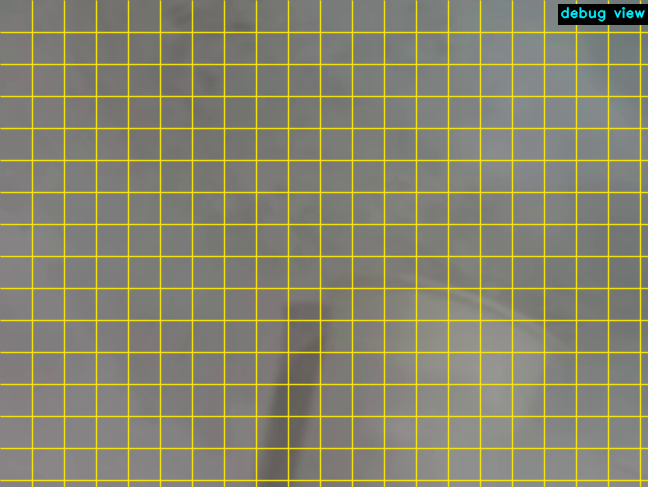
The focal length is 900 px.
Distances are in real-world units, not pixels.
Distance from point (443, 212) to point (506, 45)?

Estimated: 8.2 cm.

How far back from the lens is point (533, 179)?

Maybe 36.4 cm.

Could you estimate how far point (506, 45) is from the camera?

38.3 cm, roughly.

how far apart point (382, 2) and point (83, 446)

21.6 cm or so.

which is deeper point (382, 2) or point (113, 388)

It's point (382, 2).

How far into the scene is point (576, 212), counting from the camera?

36.2 cm or so.

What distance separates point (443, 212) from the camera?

That's 35.4 cm.

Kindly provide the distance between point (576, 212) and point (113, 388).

Best guess: 19.1 cm.

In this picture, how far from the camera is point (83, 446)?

31.1 cm, roughly.

